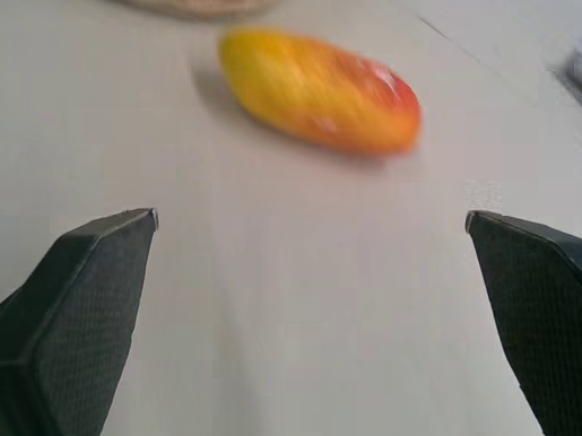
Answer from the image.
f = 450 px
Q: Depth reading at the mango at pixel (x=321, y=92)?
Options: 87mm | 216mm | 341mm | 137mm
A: 216mm
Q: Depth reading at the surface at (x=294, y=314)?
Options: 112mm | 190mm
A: 190mm
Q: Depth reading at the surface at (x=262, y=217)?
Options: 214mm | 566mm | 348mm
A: 214mm
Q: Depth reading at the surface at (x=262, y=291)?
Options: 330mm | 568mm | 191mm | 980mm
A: 191mm
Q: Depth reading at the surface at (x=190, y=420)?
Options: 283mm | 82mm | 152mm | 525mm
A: 152mm
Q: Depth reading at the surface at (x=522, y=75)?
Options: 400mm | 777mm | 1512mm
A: 400mm
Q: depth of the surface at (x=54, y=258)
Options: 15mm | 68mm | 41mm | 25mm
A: 68mm
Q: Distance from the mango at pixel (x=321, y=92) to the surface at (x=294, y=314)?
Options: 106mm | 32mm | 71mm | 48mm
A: 106mm
